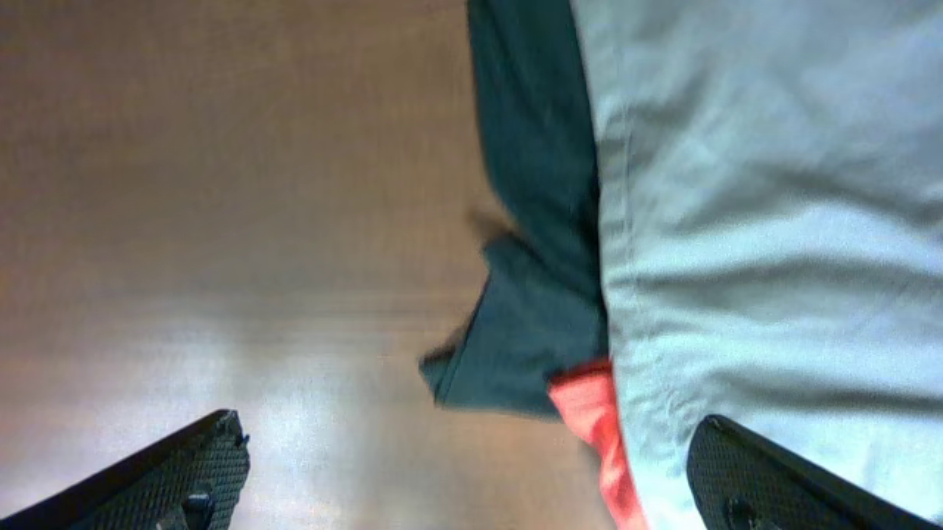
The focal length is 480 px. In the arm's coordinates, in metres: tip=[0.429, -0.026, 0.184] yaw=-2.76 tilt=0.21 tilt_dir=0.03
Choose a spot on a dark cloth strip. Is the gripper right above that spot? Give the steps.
Dark cloth strip: at (531, 221)
Going straight down, the gripper lands at: (535, 209)
Error right in the image ≈ -0.002 m
Error up in the image ≈ -0.007 m
Image right, in the arm's axes = (cos(yaw), sin(yaw)) = (cos(-2.76), sin(-2.76)) = (-0.928, -0.372)
Image up, in the arm's axes = (-sin(yaw), cos(yaw)) = (0.372, -0.928)
Move = error right × image right + error up × image up = -0.002 × (-0.928, -0.372) + (-0.007) × (0.372, -0.928) = (-0.001, 0.007) m
Goal = tip + move = (0.429, -0.026) + (-0.001, 0.007) = (0.428, -0.019) m
Length of the move = √((-0.001)² + 0.007²) = 0.007 m
Lined up (within 0.02 m)? 0.007 < 0.02, so yes
